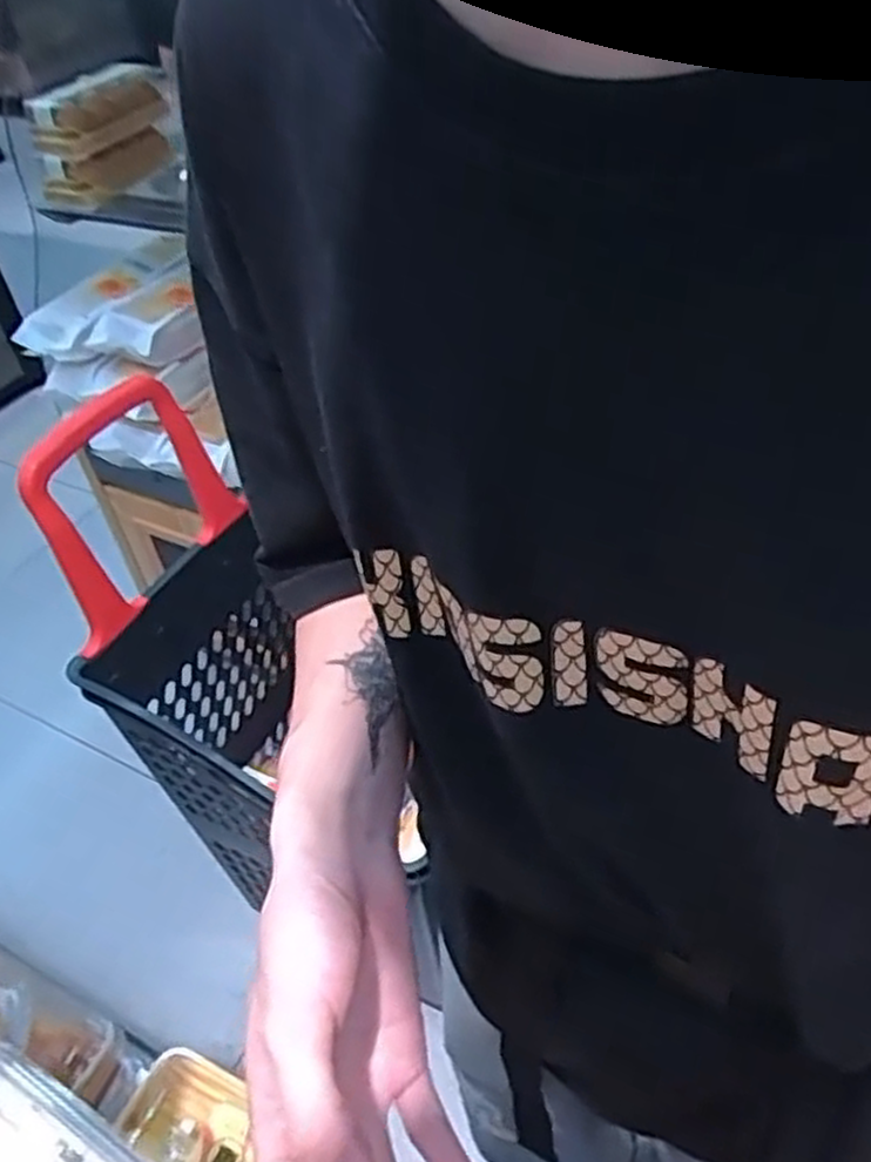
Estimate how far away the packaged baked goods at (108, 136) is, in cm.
127.6
